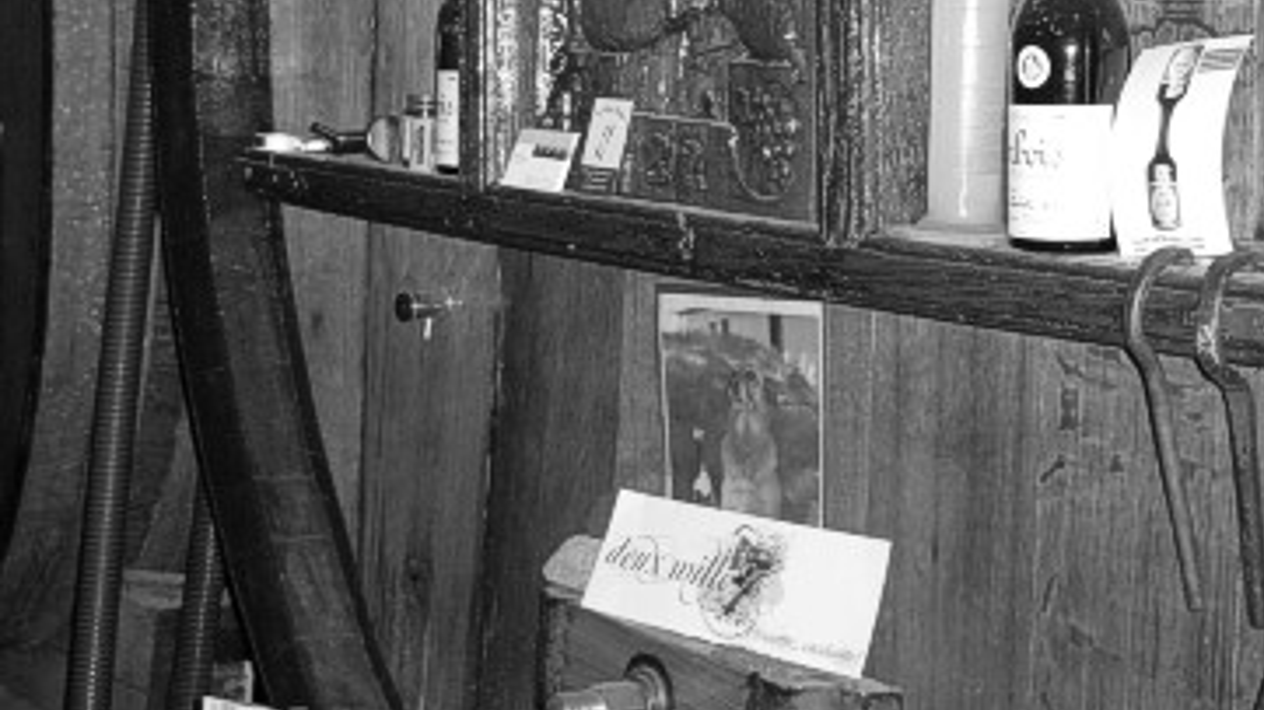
Operator: How much distance separates the camera from the wine bottle @ 1066,68? Tell me briefly.
Robot: 2.36 m or so.
Operator: how far is the wine bottle @ 1066,68 from the small framed photograph @ 744,403 in real life
Tell me briefly.
Robot: Looks like 0.47 m.
Operator: Estimate the distance between the camera and the spot at 320,372. Tell me briefly.
Robot: Estimated at 3.15 m.
Operator: How far away does the small framed photograph @ 744,403 sit from the point where this was shot? Tell me briefly.
Robot: The depth is 2.66 m.
Operator: What distance separates the spot at 530,85 from the camera? Tell me briefly.
Robot: The depth is 2.84 m.
Operator: So how far is the spot at 320,372 from the spot at 530,85? Tell me briefly.
Robot: Estimated: 0.48 m.
